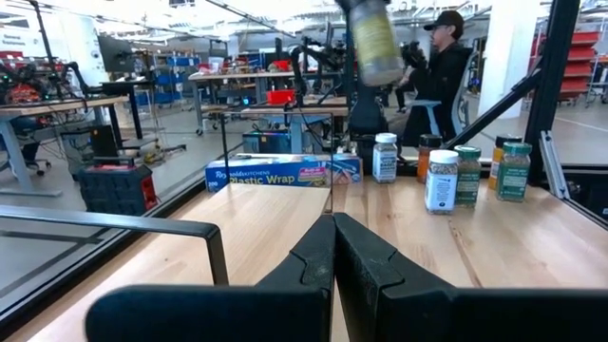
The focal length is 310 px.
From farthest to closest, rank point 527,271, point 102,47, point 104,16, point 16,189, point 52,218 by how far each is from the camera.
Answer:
point 104,16 > point 102,47 > point 16,189 > point 527,271 > point 52,218

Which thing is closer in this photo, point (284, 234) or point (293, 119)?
point (284, 234)

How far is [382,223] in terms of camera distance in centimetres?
51.7

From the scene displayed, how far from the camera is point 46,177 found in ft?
9.534

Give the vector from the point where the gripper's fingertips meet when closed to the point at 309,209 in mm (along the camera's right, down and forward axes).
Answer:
(-6, 36, 367)

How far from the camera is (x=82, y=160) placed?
112.39 inches

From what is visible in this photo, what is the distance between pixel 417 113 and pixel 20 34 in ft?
11.771

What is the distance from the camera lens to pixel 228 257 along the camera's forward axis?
1.175ft

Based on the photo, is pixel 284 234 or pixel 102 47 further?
pixel 102 47

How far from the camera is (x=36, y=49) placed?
2.952 m

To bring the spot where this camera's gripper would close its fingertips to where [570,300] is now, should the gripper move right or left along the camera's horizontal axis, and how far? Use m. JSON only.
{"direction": "right", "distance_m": 0.019}

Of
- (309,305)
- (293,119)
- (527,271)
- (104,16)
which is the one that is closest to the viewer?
(309,305)

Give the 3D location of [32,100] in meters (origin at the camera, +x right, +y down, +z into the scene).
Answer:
(-2.134, -0.572, 2.375)

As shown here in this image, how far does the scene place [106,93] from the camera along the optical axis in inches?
123.38

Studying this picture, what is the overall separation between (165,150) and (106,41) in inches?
50.04

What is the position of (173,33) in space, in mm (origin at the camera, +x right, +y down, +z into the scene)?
(-1705, -1794, 3920)

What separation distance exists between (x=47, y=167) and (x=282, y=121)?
8.551 ft

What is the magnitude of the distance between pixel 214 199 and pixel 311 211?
0.173 metres

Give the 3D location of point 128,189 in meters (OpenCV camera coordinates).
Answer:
(-1.217, 0.110, 2.097)

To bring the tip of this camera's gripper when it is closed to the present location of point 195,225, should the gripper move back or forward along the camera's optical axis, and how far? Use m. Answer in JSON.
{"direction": "forward", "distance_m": 0.032}

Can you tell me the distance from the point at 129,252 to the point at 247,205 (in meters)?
0.187

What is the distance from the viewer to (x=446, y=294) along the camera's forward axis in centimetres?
3.8

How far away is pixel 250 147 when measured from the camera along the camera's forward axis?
2.619 metres

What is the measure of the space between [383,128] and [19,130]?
291.4 centimetres

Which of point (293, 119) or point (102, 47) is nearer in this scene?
point (293, 119)

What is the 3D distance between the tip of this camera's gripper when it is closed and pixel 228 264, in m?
0.269

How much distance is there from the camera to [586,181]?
0.683m
